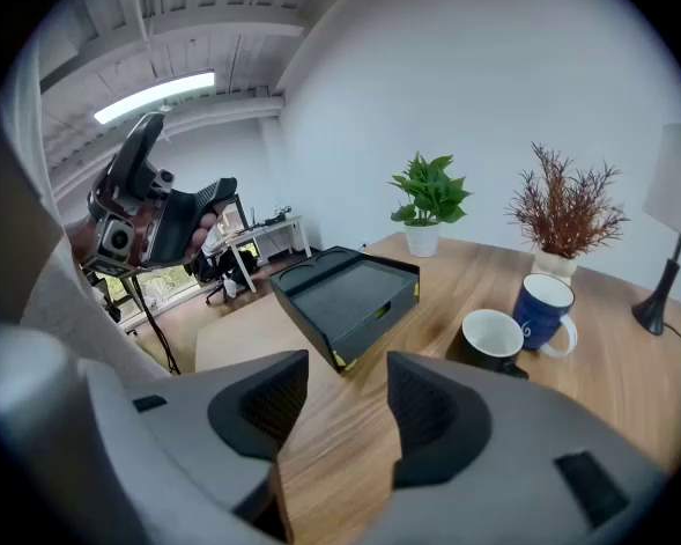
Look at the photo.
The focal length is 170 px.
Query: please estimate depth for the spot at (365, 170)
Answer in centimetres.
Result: roughly 140 cm
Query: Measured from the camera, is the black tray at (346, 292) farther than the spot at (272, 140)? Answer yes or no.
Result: no
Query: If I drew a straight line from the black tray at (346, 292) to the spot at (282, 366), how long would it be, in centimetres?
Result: roughly 22 cm
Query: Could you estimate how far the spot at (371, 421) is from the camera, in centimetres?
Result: roughly 16 cm
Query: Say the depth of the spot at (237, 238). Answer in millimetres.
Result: roughly 2025 mm
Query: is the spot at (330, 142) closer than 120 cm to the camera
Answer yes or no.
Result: no
